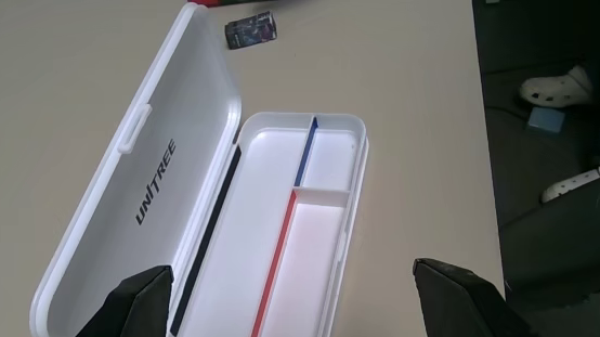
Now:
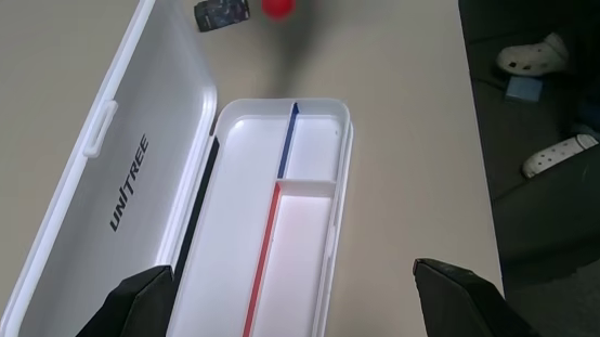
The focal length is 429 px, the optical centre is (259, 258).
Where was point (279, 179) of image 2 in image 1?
[296, 187]
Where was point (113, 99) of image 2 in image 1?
[147, 102]
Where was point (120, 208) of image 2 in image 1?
[146, 204]
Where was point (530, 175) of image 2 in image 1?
[545, 201]
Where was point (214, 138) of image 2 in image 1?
[237, 146]
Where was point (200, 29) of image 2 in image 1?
[230, 47]
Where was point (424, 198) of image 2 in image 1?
[432, 212]
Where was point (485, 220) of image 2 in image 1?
[491, 235]
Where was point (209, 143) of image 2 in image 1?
[232, 151]
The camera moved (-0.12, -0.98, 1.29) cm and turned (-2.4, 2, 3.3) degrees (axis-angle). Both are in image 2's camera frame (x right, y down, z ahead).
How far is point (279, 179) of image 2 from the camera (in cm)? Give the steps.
In image 1: (296, 187)
Lens distortion: small
Without the rotation = (296, 187) rotated by (2.4, -2, -3.3) degrees = (277, 167)
Shift in y = 167 - 179 = -12 px
Pixels from centre = 167 - 258 = -91 px
Depth = (focal length · move down - pixels from centre · move ahead) / shift = (429 · (-0.98) - (-91) · 1.29) / (-12) = (-420.42 - (-117.39)) / (-12) = -303.03 / (-12) = 25.3 cm
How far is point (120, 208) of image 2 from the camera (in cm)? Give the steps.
In image 1: (146, 204)
Lens distortion: small
Without the rotation = (146, 204) rotated by (2.4, -2, -3.3) degrees = (126, 192)
Shift in y = 192 - 208 = -16 px
Pixels from centre = 192 - 258 = -66 px
Depth = (focal length · move down - pixels from centre · move ahead) / shift = (429 · (-0.98) - (-66) · 1.29) / (-16) = (-420.42 - (-85.14)) / (-16) = -335.28 / (-16) = 21.0 cm
